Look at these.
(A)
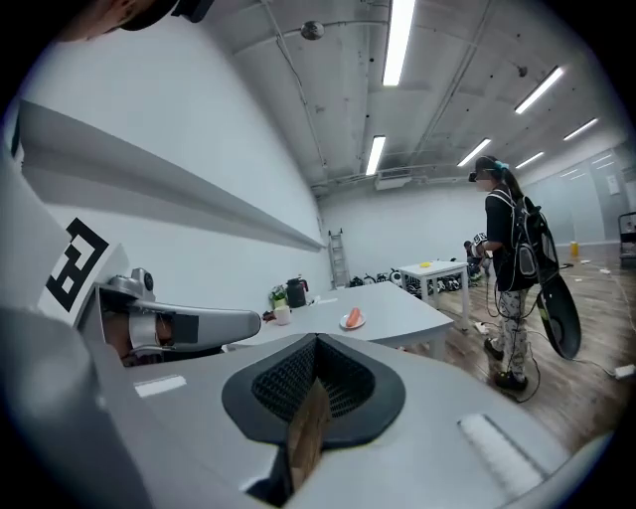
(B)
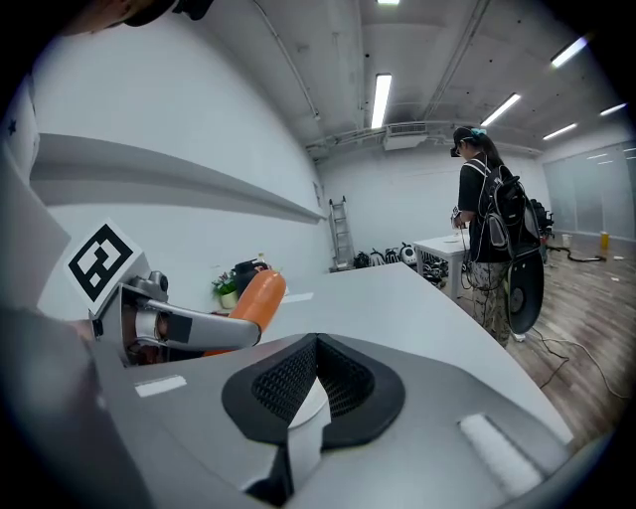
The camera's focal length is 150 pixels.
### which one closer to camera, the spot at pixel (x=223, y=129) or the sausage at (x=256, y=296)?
The sausage at (x=256, y=296).

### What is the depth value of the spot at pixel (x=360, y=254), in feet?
Roughly 11.0 ft.

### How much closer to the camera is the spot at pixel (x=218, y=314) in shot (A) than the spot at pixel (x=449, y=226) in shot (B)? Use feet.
9.1 ft.

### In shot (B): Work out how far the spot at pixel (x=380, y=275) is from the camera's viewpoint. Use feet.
Roughly 2.4 ft.

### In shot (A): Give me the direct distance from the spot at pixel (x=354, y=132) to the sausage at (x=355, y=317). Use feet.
Roughly 9.7 ft.

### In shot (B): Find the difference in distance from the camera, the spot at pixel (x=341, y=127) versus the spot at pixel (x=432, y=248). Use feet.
Roughly 4.9 ft.

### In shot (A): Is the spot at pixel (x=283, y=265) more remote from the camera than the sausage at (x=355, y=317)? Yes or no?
Yes.

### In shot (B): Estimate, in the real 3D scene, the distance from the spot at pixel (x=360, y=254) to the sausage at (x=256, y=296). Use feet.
Roughly 11.1 ft.

